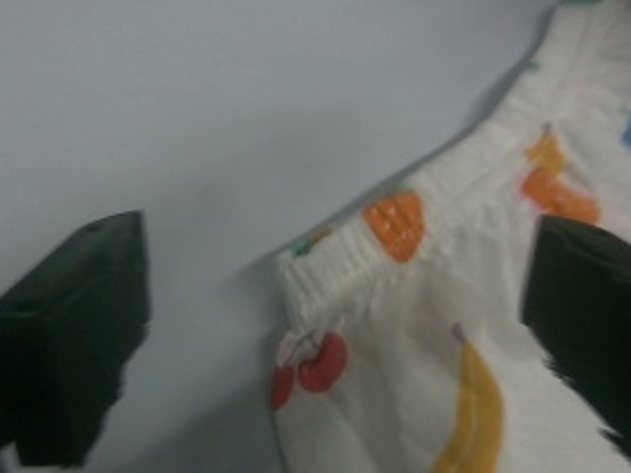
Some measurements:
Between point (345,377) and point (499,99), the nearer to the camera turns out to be point (345,377).
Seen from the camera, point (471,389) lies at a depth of 0.126 m.
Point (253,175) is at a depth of 0.157 m.
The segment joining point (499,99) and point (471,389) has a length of 0.110 m.
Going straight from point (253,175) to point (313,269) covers 0.041 m.
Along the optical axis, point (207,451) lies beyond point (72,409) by 0.056 m.
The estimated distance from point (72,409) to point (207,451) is 0.064 m.
